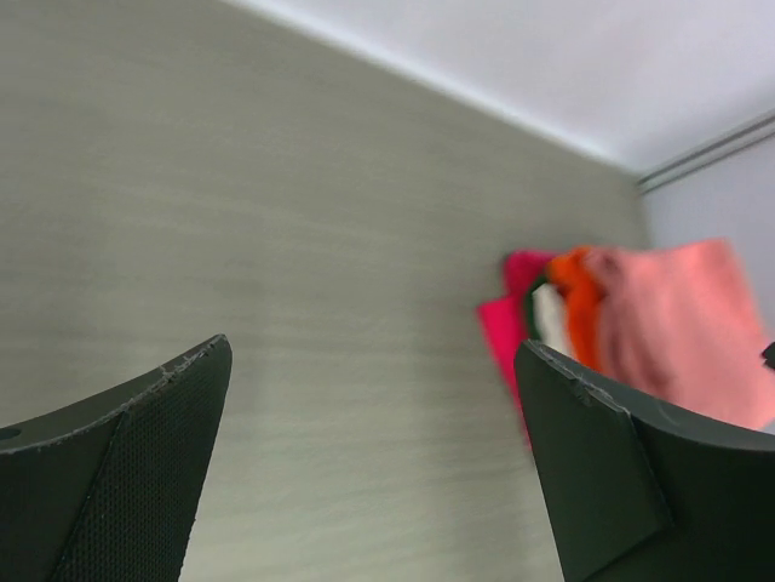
How far forward must the end effector still travel before its fingertips come level with the pink cloth near (682, 336)?
Answer:
0.162m
The pink cloth near (682, 336), left or right of the fingertips, and how much?
Answer:
right 0.274m
